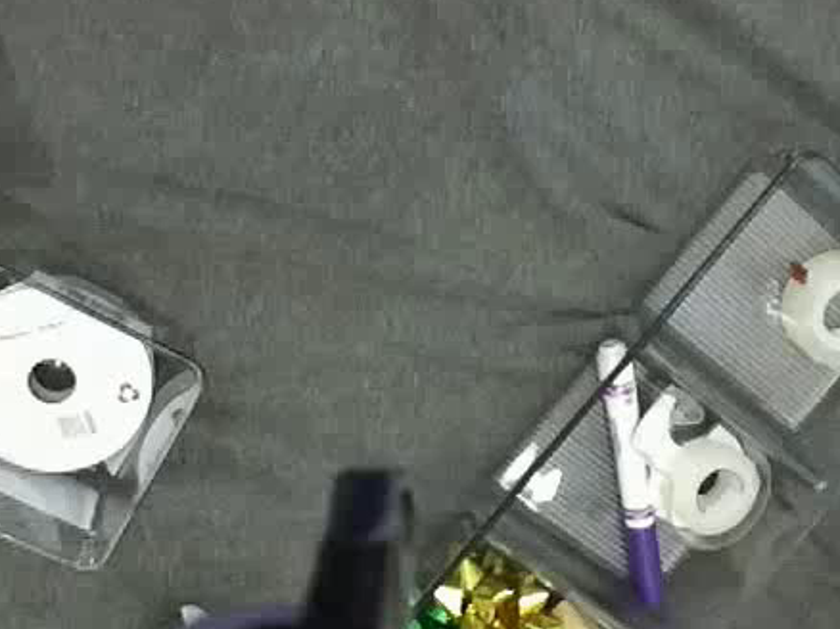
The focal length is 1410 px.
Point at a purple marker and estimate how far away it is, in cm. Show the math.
Pixel: (618, 378)
Edge pixels: (610, 339), (653, 610)
Span in the image = √((653 - 610)² + (610 - 339)²) = 274 px
Real span ≈ 13.6 cm
Depth = focal length × real span / span in the image = 1410 × 13.6 / 274 = 70.0 cm
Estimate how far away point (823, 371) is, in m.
0.687
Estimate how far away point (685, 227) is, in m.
0.653
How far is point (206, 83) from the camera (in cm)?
59.3
